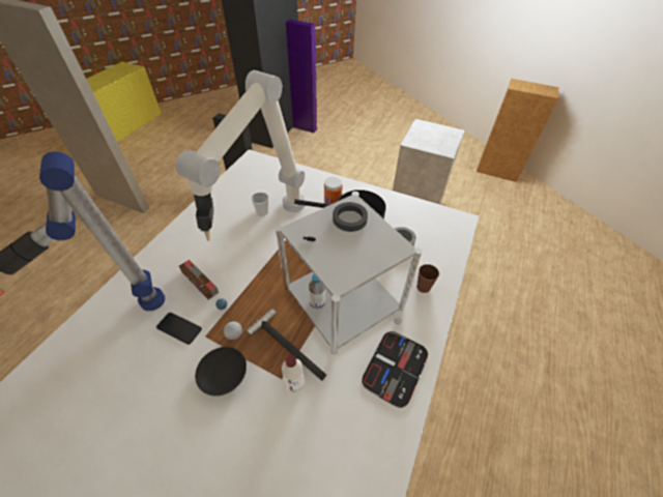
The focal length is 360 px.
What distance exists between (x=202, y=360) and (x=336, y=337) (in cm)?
41.6

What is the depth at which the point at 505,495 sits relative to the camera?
59.42 inches

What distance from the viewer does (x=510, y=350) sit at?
6.364ft

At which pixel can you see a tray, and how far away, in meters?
(395,369), 1.109 meters

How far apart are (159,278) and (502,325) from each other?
178.8cm

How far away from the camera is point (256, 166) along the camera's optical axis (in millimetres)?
1788

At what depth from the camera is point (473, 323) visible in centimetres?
204.5

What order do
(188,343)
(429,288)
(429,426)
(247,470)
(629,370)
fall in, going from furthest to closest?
(629,370) > (429,426) > (429,288) > (188,343) > (247,470)

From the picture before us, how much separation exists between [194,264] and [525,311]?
1.842 m

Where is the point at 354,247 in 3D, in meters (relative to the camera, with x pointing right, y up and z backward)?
(0.067, 0.001, -1.028)

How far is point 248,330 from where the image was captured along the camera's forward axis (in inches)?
45.73

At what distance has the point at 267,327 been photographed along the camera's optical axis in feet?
3.843

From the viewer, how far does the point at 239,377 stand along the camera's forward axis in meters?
1.076

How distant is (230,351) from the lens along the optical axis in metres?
1.121

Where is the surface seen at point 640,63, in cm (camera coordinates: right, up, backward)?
(179.4, 107.3, -208.8)

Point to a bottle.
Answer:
[316,293]

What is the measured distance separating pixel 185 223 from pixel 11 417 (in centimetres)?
82.3

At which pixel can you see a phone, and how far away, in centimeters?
(179, 328), 118.4 centimeters

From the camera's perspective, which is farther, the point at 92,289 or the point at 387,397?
the point at 92,289

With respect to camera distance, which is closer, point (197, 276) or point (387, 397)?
point (387, 397)
